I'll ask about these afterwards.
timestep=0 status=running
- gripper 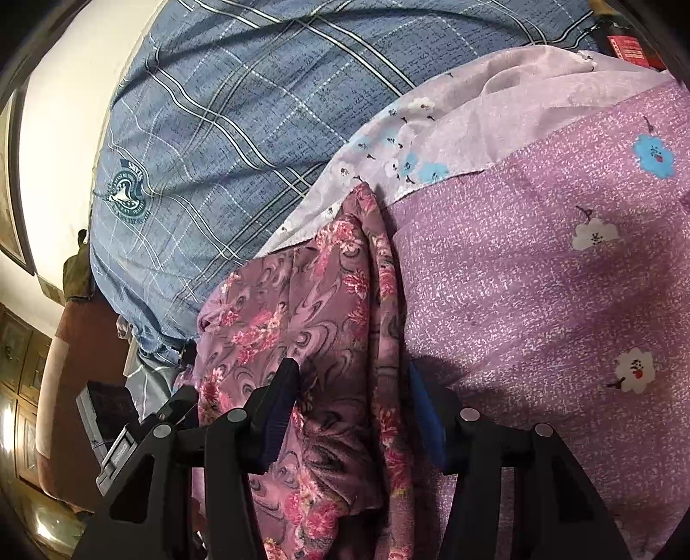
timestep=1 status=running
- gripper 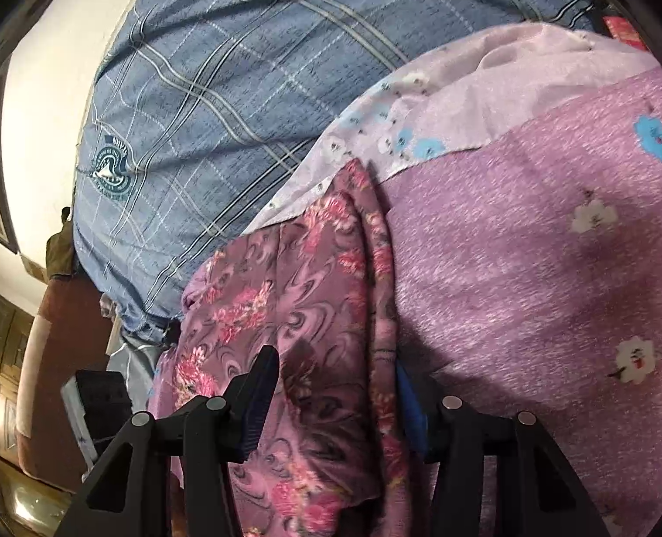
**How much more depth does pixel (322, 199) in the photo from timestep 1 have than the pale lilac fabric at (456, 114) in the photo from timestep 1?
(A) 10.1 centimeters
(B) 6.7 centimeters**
B

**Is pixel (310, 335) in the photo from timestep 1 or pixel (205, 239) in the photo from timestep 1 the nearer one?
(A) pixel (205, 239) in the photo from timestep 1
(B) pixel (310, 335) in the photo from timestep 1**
B

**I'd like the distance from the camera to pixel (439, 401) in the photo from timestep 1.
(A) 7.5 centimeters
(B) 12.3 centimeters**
A

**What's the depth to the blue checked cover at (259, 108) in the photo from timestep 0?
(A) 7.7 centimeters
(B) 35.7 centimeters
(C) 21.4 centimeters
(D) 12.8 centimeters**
C

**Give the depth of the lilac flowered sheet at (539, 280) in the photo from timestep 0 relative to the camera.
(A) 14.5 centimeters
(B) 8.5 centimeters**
B

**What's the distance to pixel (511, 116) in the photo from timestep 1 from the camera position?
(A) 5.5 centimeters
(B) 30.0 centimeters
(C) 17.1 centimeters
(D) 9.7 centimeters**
D

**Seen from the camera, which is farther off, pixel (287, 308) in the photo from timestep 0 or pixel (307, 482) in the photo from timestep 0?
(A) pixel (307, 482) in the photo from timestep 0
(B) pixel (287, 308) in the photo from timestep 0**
B

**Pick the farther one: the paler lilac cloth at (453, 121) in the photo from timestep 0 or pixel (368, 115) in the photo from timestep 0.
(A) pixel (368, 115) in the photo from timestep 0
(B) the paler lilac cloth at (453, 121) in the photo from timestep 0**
A

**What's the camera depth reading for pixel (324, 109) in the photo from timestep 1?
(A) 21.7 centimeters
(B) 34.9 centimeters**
A

